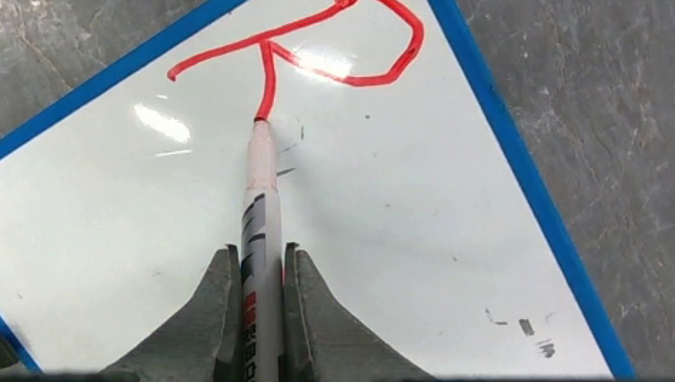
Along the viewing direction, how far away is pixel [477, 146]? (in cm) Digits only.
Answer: 17.1
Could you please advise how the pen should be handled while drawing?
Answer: Grip it firmly and press lightly
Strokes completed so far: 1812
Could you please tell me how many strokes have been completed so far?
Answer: 1812 strokes
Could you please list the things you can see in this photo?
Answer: A marker held in gripper jaws, a blue-edged whiteboard with red lines on it, and a grey marbled surface.
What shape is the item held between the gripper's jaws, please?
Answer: Long, thin and cylindrical
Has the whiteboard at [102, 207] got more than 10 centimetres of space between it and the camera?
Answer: Yes.
